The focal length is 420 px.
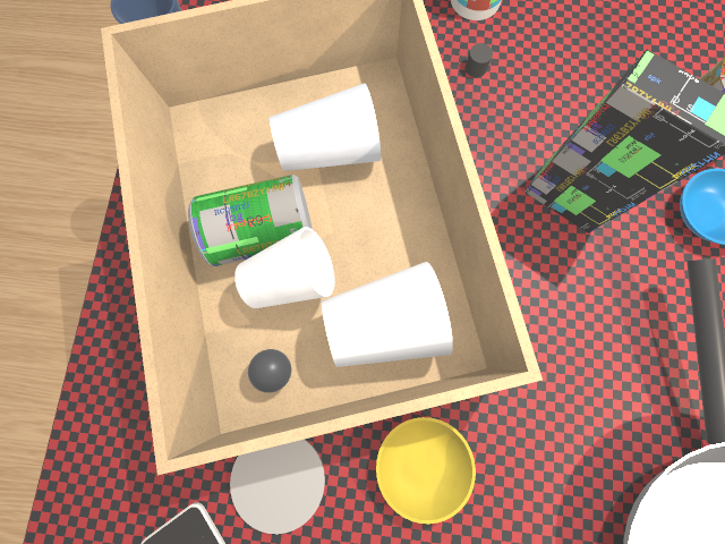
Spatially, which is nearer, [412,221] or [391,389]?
[391,389]

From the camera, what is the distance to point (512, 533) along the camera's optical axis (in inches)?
16.23

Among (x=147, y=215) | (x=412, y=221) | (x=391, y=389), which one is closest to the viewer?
(x=147, y=215)

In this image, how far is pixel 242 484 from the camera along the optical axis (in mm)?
422

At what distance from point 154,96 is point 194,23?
0.343 feet

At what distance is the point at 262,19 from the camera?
0.420 m

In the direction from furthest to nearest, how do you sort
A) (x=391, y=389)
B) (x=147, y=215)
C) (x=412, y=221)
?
1. (x=412, y=221)
2. (x=391, y=389)
3. (x=147, y=215)

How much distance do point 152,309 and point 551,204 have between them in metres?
0.416

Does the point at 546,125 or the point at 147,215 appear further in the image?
the point at 546,125

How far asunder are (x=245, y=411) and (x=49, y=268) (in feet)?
3.206

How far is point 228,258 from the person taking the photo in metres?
0.425

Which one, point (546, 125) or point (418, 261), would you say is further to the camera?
point (546, 125)

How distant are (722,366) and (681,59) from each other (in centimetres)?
37.3

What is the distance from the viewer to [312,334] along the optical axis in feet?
1.482

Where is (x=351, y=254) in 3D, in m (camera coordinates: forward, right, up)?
(0.469, -0.012, 0.019)

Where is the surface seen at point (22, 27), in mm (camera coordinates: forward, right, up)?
(1257, -1011, 725)

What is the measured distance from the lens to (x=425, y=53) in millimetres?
399

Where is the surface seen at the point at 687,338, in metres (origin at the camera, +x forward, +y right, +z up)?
(0.447, 0.343, -0.070)

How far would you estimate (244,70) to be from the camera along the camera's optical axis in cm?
48.1

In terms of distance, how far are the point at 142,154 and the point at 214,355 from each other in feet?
0.694

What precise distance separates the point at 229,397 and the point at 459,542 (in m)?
0.269

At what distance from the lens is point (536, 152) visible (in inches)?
19.43

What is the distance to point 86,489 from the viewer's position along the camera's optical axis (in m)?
0.427
